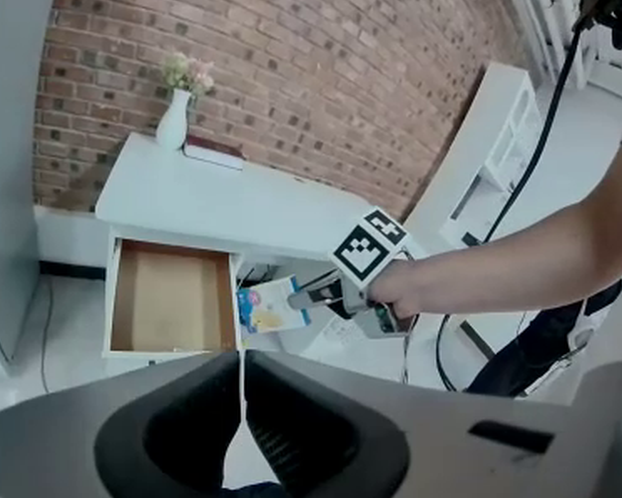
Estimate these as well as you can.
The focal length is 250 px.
- Looking at this photo, what's the depth of the spot at pixel [351, 7]? Roughly is fine.
- approximately 36in
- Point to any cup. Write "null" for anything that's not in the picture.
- null
- Where in the image can you see the drawer? Write "null" for anything that's not in the picture.
- [168, 299]
